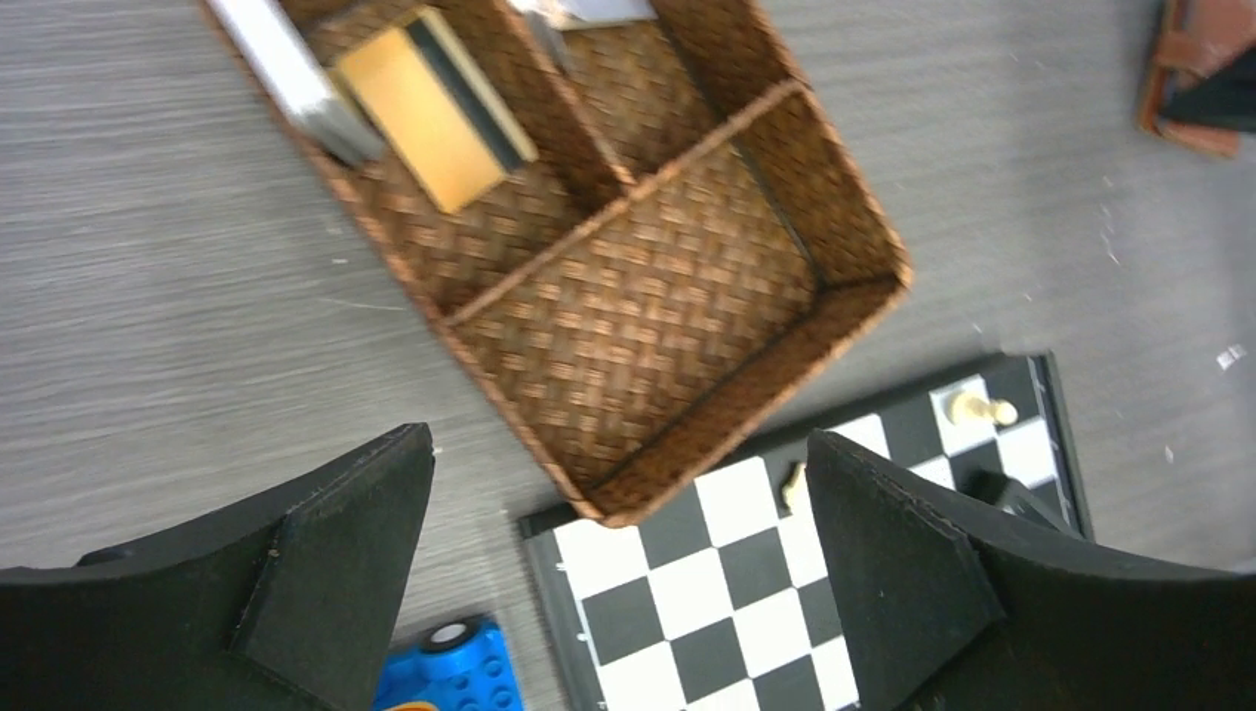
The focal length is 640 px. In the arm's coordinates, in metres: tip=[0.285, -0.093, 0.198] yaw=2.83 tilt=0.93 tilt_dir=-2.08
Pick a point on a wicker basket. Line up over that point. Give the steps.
Wicker basket: at (656, 280)
Spot straight below the gripper: (528, 403)
Gap right in the picture ≈ 0.068 m
Gap up in the picture ≈ 0.066 m
Picture right, in the arm's axes = (cos(yaw), sin(yaw)) = (cos(2.83), sin(2.83)) = (-0.952, 0.307)
Picture up, in the arm's axes = (-sin(yaw), cos(yaw)) = (-0.307, -0.952)
Move = gap right · picture right + gap up · picture up = 0.068 · (-0.952, 0.307) + 0.066 · (-0.307, -0.952) = (-0.085, -0.042) m
Target = tip + move = (0.285, -0.093) + (-0.085, -0.042) = (0.200, -0.135) m
Distance to move = √((-0.085)² + (-0.042)²) = 0.095 m
Already lined up (within 0.02 m)? 0.095 ≥ 0.02, so no
